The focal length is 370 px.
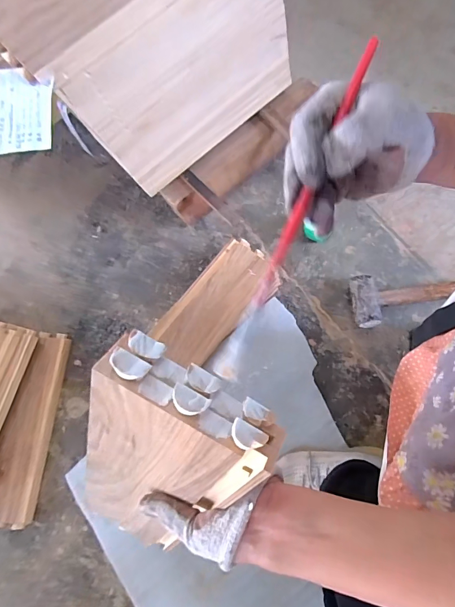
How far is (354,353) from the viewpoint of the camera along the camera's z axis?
2.462ft

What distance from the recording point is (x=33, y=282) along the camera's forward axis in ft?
3.153

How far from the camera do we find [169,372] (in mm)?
241

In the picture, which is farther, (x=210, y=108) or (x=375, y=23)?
(x=375, y=23)

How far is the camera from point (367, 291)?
28.48 inches

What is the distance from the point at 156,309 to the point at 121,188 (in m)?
0.324

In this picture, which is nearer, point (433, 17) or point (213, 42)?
point (213, 42)

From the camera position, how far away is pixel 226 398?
240 mm

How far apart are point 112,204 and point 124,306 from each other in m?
0.261

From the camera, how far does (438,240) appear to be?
762mm

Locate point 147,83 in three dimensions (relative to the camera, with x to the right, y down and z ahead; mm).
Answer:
(-115, -343, 615)

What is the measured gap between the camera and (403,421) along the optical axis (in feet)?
1.295

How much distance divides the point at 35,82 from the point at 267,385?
0.598 m

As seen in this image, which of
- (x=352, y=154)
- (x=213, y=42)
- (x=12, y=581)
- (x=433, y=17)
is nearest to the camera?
(x=352, y=154)

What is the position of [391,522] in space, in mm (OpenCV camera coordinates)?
(119, 159, 245)

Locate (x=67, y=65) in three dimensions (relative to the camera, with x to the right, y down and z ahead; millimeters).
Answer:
(-196, -306, 528)

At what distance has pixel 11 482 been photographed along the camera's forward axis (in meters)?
0.832

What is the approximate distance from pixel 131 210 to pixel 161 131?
292 mm

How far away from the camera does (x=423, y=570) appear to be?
22.2 centimetres

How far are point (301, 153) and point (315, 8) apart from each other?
3.526 feet

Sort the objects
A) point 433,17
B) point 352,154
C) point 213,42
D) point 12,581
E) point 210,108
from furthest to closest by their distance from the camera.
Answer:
point 433,17 → point 12,581 → point 210,108 → point 213,42 → point 352,154

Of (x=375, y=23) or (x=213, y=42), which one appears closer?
(x=213, y=42)

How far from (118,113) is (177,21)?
0.523 ft
